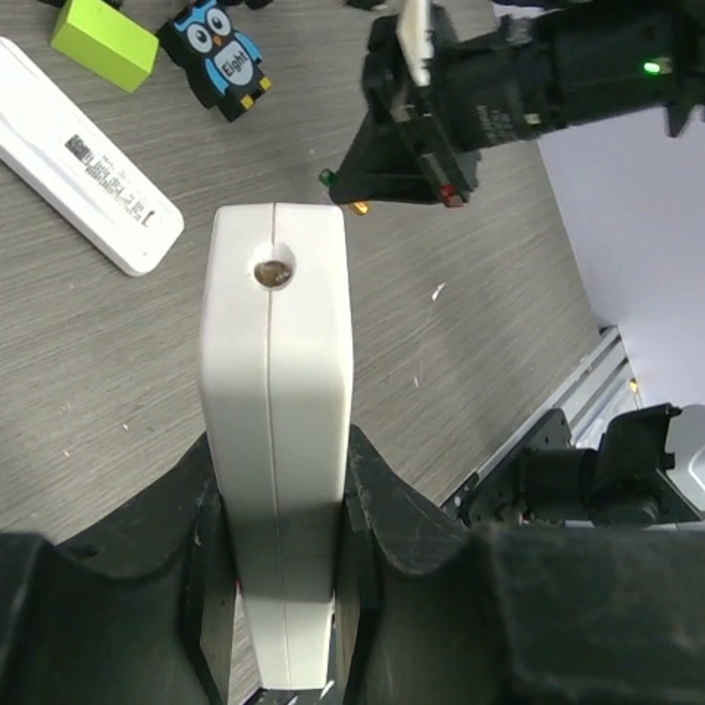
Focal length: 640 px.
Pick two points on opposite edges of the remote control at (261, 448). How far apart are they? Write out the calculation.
Actual span ≈ 2.0 cm
Edges: (210, 448), (347, 448)
Span in the image = 347 − 210 = 137 px
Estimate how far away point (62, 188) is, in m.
0.316
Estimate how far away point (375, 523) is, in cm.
8.5
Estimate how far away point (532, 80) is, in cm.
30.6
